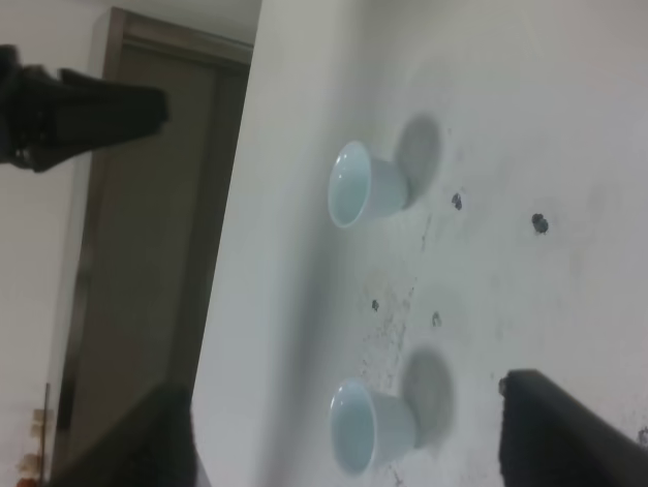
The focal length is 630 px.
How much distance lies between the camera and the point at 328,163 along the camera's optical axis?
53.8cm

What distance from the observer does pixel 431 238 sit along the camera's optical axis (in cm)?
38.9

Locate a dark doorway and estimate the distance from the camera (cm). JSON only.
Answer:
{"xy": [156, 254], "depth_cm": 159.4}

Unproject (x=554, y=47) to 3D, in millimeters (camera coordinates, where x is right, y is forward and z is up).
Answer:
(113, 313, 97)

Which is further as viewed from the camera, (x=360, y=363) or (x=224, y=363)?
(x=224, y=363)

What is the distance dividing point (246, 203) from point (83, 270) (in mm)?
955

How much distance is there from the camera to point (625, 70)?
273mm

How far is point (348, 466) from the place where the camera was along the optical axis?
1.209 feet

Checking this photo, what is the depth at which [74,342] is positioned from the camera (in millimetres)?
1574

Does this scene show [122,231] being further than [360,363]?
Yes

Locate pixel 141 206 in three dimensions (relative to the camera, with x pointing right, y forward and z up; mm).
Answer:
(-446, 1543, 91)

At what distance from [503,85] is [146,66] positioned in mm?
1278

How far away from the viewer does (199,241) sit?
1.631 m

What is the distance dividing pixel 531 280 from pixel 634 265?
0.057 meters

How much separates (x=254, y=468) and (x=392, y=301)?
0.942ft

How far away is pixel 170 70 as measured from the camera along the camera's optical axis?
149.5cm

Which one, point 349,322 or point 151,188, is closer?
point 349,322

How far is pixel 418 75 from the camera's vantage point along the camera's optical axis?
1.392ft
